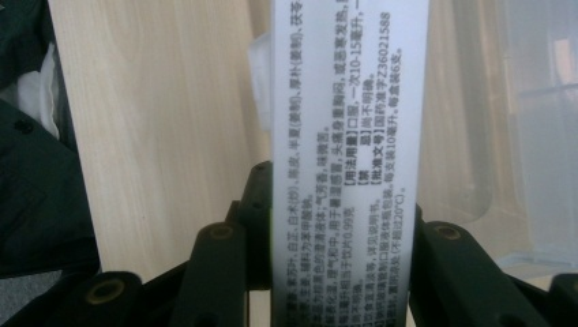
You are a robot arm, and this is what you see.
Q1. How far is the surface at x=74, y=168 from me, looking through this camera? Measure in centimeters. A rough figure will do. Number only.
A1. 36

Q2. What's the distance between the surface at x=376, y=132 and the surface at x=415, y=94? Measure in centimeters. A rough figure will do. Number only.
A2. 1

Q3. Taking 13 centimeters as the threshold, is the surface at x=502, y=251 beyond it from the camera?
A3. yes

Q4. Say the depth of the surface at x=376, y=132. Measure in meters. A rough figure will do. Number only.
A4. 0.06

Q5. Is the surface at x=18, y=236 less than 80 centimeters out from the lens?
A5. yes

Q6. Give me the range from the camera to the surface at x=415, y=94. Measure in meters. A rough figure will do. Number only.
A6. 0.06

